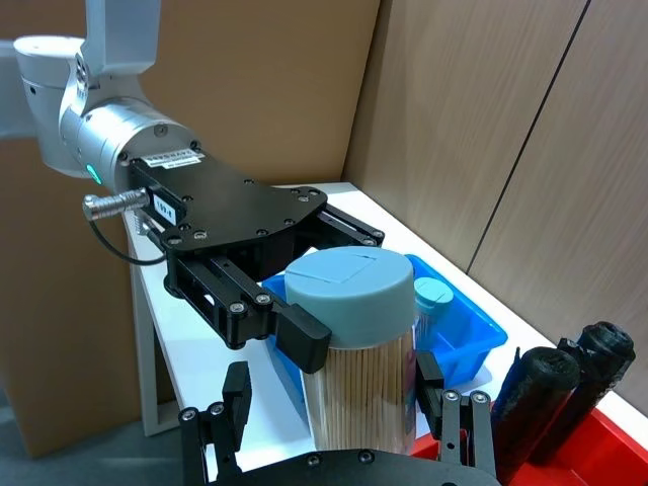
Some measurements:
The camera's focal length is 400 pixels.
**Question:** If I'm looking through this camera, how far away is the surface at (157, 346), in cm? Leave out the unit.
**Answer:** 87.4

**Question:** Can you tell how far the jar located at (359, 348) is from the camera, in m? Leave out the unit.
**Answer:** 0.137

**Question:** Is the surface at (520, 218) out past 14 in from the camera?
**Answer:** Yep

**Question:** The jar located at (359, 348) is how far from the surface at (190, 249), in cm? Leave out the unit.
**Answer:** 7.4

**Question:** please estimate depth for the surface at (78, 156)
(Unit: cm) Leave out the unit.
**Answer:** 23.9

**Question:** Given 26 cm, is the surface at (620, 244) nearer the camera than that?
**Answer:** Nope

